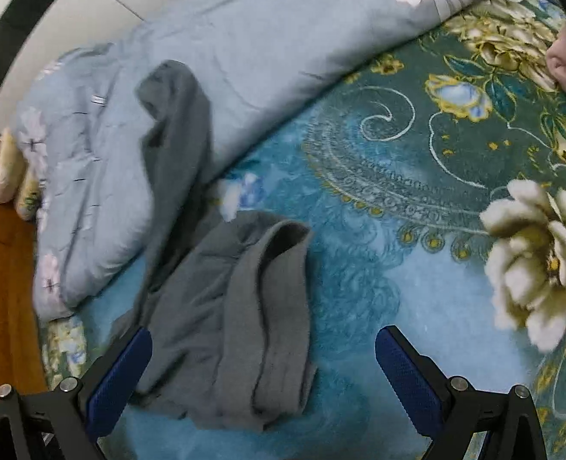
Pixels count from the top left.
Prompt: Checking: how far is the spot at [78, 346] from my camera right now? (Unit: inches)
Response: 17.0

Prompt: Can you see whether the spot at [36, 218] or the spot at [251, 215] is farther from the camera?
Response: spot at [36, 218]

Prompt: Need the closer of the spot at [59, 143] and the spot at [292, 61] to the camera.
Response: spot at [292, 61]

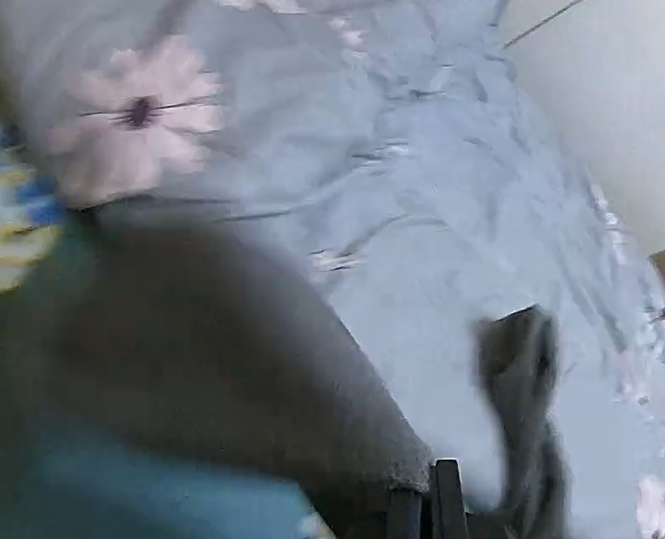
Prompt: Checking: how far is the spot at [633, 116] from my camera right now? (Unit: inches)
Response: 57.3

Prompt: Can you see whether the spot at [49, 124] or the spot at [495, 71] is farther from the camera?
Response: spot at [495, 71]

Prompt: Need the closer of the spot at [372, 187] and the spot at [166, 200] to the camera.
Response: spot at [166, 200]

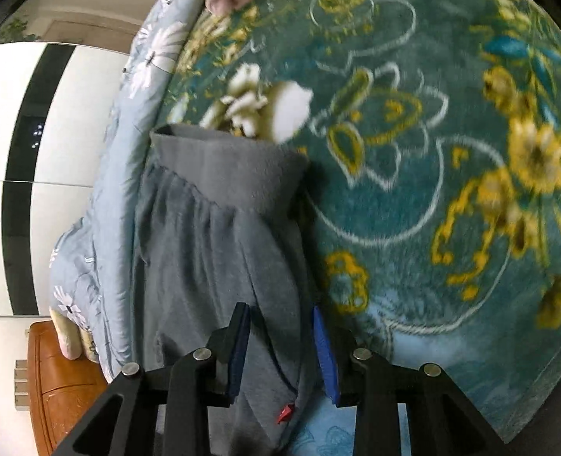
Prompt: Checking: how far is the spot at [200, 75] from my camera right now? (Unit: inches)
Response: 11.2

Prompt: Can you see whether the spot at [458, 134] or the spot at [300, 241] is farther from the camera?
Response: spot at [300, 241]

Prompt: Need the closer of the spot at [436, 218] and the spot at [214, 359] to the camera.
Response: spot at [214, 359]

